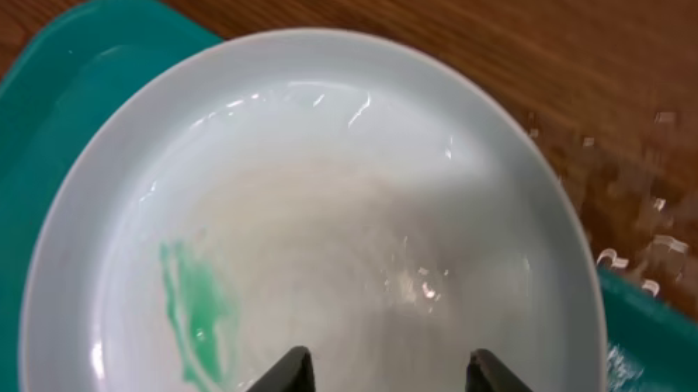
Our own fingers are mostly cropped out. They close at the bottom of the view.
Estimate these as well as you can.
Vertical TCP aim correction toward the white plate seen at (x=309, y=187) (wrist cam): up
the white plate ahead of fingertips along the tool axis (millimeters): 77
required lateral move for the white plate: left
